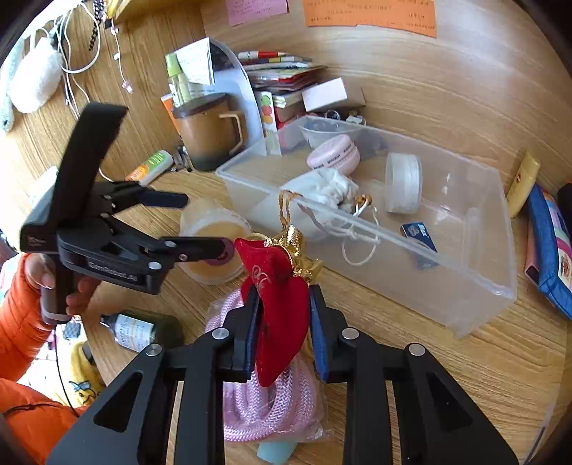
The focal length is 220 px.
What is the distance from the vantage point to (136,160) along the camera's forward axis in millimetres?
368

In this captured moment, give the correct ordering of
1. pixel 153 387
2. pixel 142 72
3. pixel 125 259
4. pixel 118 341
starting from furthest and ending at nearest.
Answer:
1. pixel 142 72
2. pixel 118 341
3. pixel 125 259
4. pixel 153 387

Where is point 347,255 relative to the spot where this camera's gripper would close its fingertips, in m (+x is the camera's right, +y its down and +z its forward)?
(0.049, -0.023, 0.035)

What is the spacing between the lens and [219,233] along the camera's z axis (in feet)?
0.563

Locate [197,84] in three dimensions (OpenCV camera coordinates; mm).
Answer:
(-153, -277, 308)

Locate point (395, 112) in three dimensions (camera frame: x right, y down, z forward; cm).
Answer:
(17.9, -19.7, 27.4)

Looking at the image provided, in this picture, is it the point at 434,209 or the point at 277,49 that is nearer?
the point at 434,209

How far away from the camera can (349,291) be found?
0.595ft

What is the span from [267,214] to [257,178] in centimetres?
6.5

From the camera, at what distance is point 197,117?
0.268 meters

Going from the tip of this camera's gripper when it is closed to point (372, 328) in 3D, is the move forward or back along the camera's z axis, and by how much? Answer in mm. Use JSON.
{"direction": "forward", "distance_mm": 27}

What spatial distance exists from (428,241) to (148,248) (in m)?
0.236

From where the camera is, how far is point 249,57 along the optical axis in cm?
29.4

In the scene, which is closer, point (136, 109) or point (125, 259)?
point (125, 259)

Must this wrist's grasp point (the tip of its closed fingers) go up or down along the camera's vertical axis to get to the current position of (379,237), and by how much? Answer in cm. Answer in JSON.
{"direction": "up", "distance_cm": 3.7}

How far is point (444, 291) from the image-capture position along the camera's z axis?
0.377ft

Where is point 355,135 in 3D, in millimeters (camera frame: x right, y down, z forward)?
(91, -126, 241)

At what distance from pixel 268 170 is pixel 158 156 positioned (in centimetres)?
27.2

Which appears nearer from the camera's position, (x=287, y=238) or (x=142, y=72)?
(x=287, y=238)

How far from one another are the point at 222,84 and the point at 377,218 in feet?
1.011

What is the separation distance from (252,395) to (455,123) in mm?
396

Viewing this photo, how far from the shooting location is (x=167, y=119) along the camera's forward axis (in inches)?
14.98

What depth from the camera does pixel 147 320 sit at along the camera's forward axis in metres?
0.140

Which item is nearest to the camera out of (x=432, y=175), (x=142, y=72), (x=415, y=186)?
(x=415, y=186)

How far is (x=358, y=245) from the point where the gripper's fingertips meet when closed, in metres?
0.062

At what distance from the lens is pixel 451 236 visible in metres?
0.195
